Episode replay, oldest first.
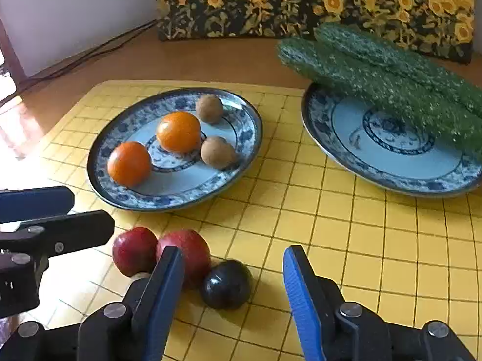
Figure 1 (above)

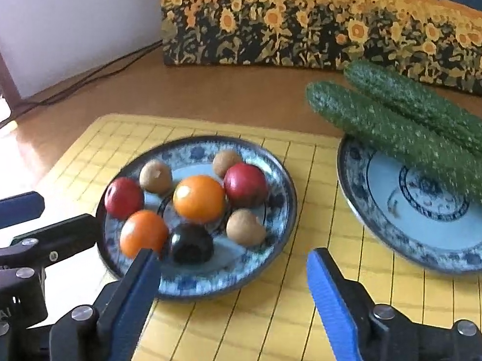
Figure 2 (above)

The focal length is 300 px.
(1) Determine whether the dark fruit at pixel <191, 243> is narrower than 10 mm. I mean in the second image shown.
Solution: no
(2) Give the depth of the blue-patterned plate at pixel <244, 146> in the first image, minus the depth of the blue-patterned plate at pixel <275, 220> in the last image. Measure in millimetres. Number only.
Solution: 31
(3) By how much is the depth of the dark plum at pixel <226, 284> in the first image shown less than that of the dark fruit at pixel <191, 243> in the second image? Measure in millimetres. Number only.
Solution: 33
